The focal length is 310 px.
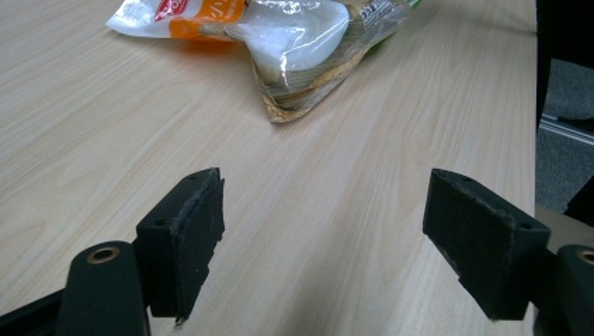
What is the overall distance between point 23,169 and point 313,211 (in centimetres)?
17.1

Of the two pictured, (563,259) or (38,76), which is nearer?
(563,259)

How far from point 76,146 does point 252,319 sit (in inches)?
5.97

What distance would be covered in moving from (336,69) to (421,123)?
2.82 inches

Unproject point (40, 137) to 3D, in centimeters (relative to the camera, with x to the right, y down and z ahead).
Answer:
(-16.3, -2.0, 19.2)

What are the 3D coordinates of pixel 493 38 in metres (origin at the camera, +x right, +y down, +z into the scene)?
(0.185, -0.122, 0.285)

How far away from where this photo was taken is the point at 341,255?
0.512ft

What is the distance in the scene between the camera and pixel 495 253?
7.3 centimetres

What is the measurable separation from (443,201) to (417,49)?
0.714 feet

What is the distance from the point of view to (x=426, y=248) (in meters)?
0.160

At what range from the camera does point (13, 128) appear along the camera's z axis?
0.195m

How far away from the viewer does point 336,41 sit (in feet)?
0.695

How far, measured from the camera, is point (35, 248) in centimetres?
15.1

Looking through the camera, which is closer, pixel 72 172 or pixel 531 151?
pixel 72 172

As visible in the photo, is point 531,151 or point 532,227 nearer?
point 532,227

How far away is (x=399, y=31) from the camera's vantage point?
0.285m

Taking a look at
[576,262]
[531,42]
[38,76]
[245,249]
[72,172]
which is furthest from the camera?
[531,42]

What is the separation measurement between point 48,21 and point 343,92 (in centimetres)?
26.6

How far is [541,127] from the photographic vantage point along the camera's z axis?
110.2cm

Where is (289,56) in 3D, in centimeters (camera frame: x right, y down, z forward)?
(-0.5, -7.3, 20.1)

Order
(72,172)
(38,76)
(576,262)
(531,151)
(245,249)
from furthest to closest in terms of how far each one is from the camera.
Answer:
(38,76) > (531,151) > (72,172) > (245,249) > (576,262)

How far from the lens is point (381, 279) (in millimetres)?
150

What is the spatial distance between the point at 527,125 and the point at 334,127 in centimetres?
14.1
